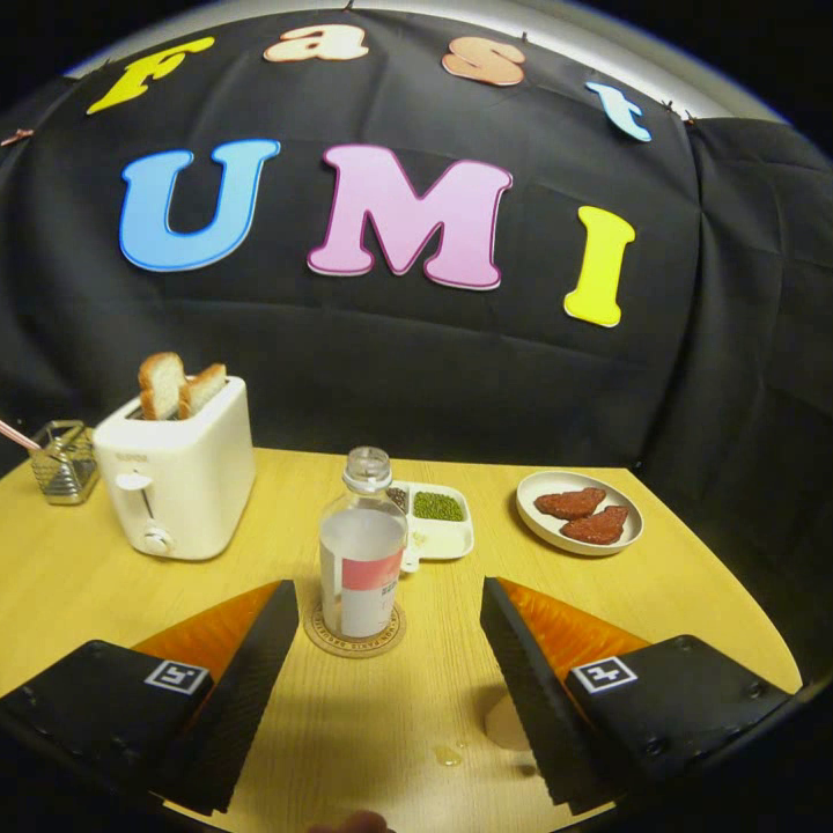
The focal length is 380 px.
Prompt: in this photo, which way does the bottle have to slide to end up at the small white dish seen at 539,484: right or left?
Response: Right.

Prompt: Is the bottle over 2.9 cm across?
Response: Yes.

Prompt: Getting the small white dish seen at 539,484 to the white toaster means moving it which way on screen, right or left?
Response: Left.

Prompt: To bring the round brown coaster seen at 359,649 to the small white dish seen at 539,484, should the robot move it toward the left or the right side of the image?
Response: Right.

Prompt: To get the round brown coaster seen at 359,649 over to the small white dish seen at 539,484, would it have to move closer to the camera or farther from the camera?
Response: Farther.

